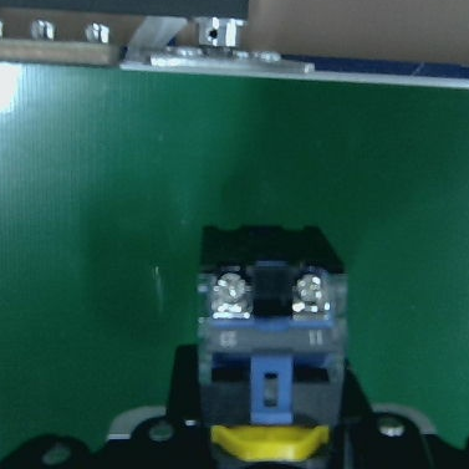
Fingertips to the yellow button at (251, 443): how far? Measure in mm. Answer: Roughly 41 mm
